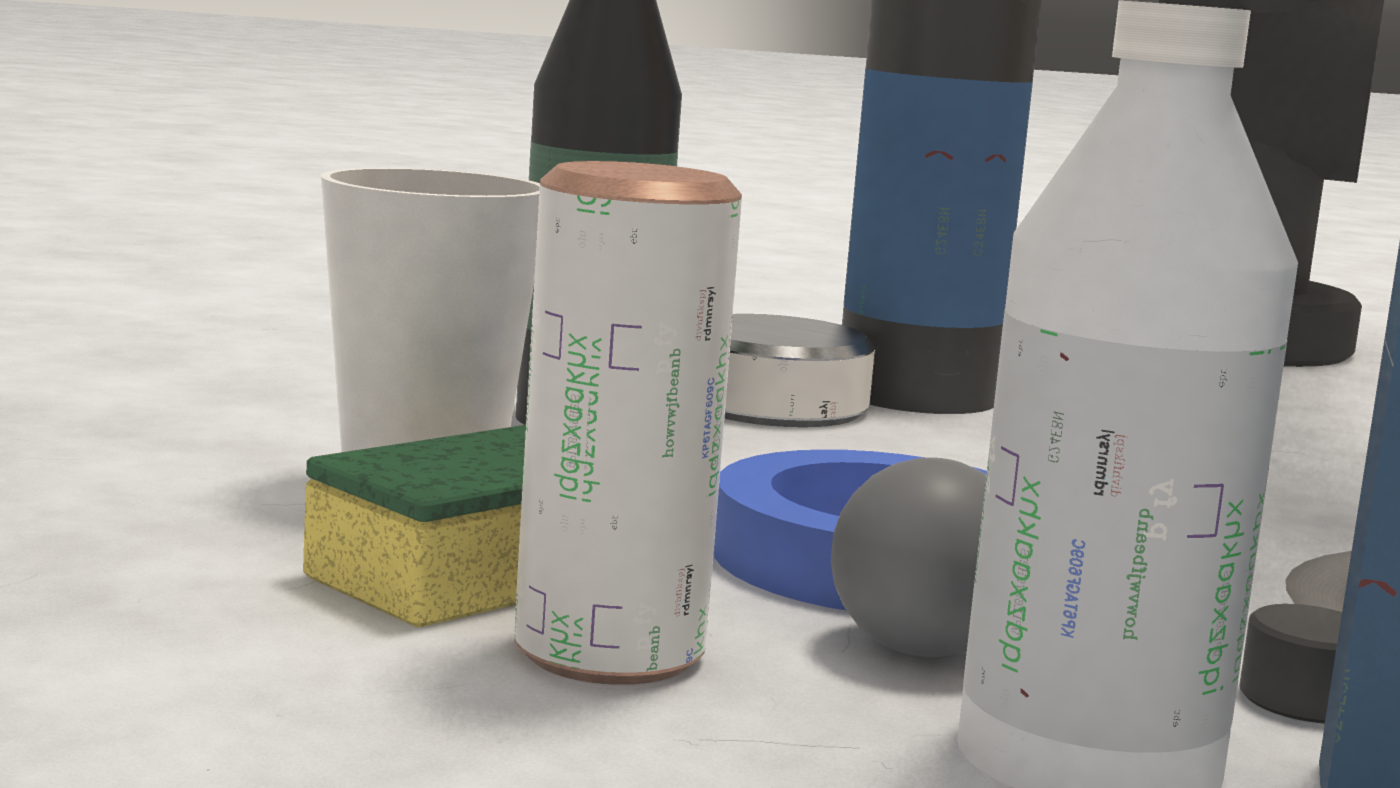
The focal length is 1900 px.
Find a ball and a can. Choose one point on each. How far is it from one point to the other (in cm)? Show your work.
Ball: pixel (912, 555), depth ≈ 51.7 cm
Can: pixel (625, 418), depth ≈ 48.6 cm
Difference in the image plane ≈ 8.5 cm
Depth difference = 51.7 − 48.6 = 3.1 cm
Straight-line distance = √(difference in the image plane² + depth difference²) = √(8.5² + 3.1²) = 9.0 cm
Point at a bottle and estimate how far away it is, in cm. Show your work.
Position in the image: (1131, 432)
Edge pixels: (996, 383), (1275, 415)
Size in the image = √((1275 − 996)² + (415 − 383)²) = 281 px
Physical size ≈ 6.5 cm
Distance from the camera = focal length × physical size ÷ size in the image = 1900 × 6.5 ÷ 281 = 44.0 cm
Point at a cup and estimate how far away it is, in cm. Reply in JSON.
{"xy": [427, 299], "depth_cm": 62.2}
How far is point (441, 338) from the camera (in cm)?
62.7
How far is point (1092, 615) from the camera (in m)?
0.442
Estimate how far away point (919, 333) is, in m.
0.856
